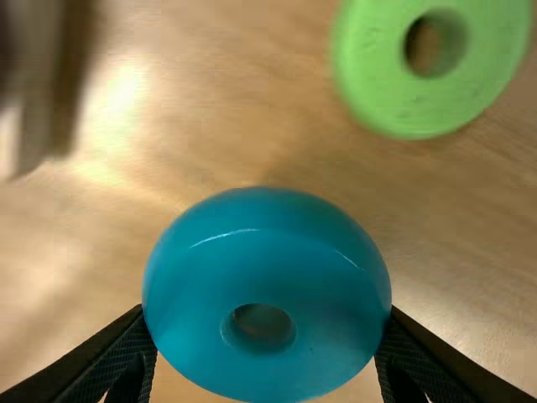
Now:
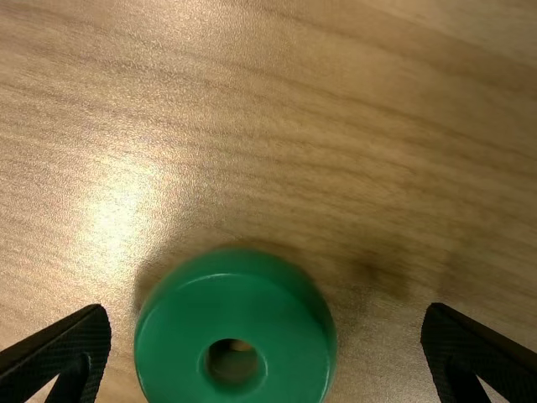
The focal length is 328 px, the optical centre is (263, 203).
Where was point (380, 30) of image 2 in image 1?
out of view
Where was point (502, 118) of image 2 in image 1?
out of view
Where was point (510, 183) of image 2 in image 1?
out of view
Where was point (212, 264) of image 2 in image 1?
moved
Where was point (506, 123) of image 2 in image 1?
out of view
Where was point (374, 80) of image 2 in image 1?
out of view
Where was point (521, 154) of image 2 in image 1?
out of view
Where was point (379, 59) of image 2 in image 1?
out of view
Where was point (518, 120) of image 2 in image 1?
out of view
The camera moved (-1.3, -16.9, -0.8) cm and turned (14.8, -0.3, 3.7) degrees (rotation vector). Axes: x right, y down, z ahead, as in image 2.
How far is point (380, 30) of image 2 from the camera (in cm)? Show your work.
In image 1: out of view, so can't triangulate
Estimated depth ≈ 8.9 cm
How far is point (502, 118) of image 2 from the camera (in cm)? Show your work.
In image 1: out of view, so can't triangulate
Estimated depth ≈ 9.1 cm
